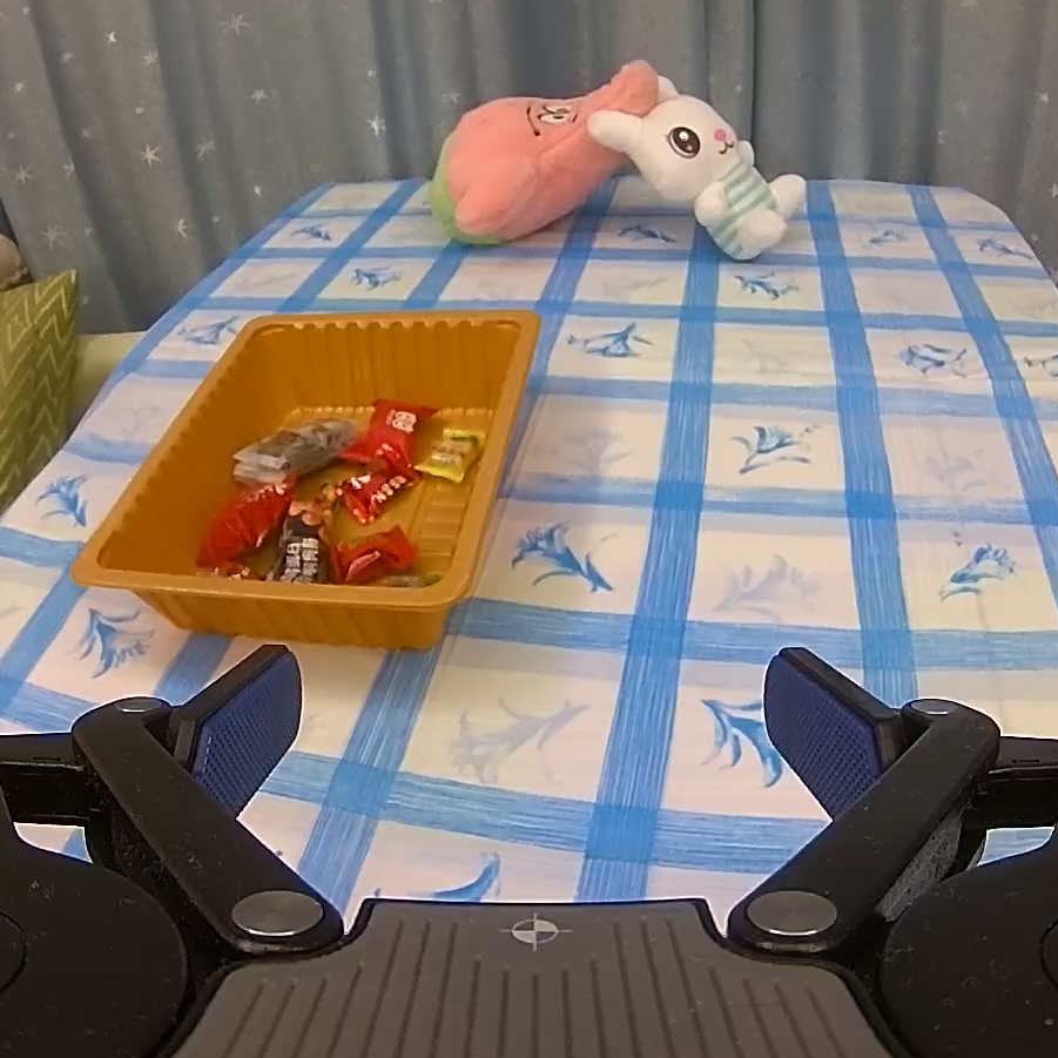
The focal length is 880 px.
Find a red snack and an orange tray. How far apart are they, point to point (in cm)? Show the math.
Red snack: at (244, 519), depth ≈ 49.0 cm
Orange tray: at (290, 371), depth ≈ 62.2 cm
Difference in the image plane ≈ 9.8 cm
Depth difference = 62.2 - 49.0 = 13.2 cm
Distance = √(difference in the image plane² + depth difference²) = √(9.8² + 13.2²) = 16.4 cm
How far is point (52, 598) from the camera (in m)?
0.49
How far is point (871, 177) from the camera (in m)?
0.94
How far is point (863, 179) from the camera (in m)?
0.93
